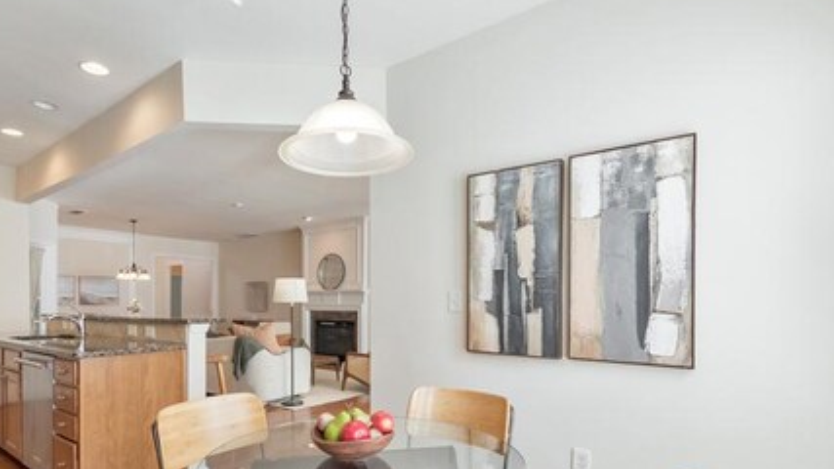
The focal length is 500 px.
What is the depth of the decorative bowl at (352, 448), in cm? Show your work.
Endpoints: (312, 442), (391, 441)
Real span ≈ 23.4 cm
Span in pixels = √((391 - 312)² + (442 - 441)²) = 79 px
Distance from the camera = focal length · real span / span in pixels = 500 · 23.4 / 79 = 148.1 cm
